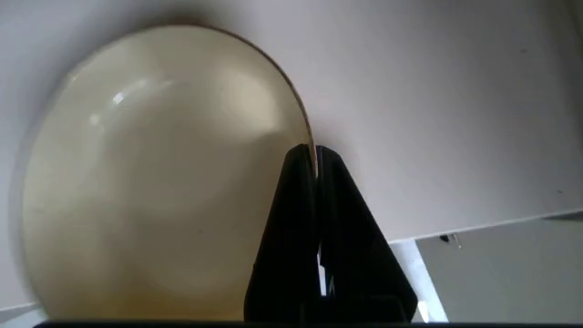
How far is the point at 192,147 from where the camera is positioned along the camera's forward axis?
0.173 meters

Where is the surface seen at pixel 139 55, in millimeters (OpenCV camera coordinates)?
(-81, -57, 159)

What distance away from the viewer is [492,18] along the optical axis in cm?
15.4

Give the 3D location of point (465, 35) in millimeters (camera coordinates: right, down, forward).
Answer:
(92, -67, 156)

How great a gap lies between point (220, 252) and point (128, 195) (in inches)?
2.56

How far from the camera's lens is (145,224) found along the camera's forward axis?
6.81 inches

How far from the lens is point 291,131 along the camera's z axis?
0.154 metres

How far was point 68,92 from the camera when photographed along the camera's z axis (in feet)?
0.521

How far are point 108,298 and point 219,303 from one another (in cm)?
5.8

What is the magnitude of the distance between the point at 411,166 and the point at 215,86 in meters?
0.112

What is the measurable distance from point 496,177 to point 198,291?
163mm

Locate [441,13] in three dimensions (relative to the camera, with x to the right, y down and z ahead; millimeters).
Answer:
(81, -81, 160)

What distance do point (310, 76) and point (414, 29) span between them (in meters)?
0.062

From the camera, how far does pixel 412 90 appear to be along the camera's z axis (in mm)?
155

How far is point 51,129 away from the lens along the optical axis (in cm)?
16.0

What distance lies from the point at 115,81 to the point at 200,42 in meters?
0.056

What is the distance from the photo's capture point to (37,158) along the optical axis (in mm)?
158

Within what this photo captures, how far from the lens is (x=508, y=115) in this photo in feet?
0.480
